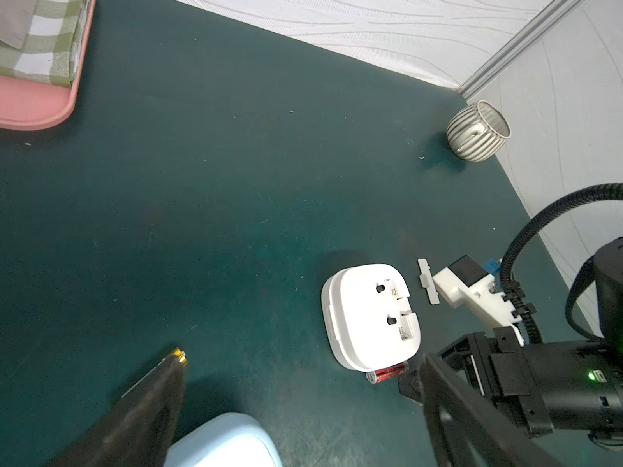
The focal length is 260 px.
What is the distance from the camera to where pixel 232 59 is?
342 millimetres

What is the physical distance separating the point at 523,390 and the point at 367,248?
0.591 ft

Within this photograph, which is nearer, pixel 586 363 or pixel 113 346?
pixel 113 346

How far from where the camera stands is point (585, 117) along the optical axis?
546mm

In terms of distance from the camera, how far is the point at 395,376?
0.276 m

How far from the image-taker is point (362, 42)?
0.493 meters

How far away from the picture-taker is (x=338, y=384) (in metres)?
0.248

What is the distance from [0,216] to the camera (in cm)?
17.4

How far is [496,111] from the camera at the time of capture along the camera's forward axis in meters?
0.520

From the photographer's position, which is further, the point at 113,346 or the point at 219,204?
the point at 219,204

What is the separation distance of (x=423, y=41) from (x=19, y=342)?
2.325ft

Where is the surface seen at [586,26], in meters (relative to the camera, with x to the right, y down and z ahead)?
(0.560, -0.395, 0.541)

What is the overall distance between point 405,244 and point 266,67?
308 mm

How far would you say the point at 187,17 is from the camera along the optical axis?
33.0cm

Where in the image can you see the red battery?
[388, 372]

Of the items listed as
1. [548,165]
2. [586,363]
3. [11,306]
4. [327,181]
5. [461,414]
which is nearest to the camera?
[461,414]

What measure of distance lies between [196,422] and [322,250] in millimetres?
180

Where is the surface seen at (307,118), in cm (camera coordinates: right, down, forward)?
(-0.6, -15.6, 37.2)
